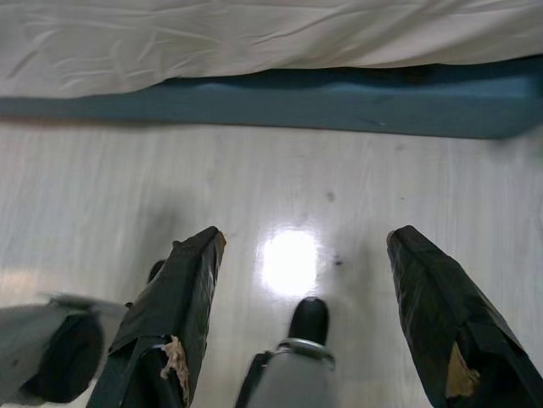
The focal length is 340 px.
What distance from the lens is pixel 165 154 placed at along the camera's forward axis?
0.730 meters

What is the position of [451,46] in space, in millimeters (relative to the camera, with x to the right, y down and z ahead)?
(209, -180, 399)

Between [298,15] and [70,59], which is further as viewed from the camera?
[70,59]

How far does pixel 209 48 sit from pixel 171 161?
347 millimetres

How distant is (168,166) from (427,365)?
704 millimetres

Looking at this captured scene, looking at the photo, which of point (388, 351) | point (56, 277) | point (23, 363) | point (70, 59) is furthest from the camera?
point (56, 277)

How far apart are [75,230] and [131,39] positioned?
1.560 feet

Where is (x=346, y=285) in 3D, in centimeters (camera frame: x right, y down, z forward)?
(13.8, 15.6, 64.0)

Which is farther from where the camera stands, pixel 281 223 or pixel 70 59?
pixel 281 223

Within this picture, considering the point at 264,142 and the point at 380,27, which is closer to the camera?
the point at 380,27

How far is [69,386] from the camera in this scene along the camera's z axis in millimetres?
312

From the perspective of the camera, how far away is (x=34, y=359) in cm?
28.3

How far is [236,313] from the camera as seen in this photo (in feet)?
2.140

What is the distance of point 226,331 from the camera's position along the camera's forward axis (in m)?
0.648

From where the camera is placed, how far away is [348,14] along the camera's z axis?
13.93 inches

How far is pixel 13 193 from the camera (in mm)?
768

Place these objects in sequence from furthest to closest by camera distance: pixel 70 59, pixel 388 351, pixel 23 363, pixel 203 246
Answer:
pixel 388 351, pixel 70 59, pixel 23 363, pixel 203 246

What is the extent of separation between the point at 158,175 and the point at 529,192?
723mm

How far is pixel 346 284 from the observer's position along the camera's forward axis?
64.0 cm

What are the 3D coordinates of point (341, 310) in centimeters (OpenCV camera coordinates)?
(12.8, 20.2, 63.4)

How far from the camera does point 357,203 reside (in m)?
0.666

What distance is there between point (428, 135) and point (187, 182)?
1.608 ft

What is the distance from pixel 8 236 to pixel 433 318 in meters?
0.925
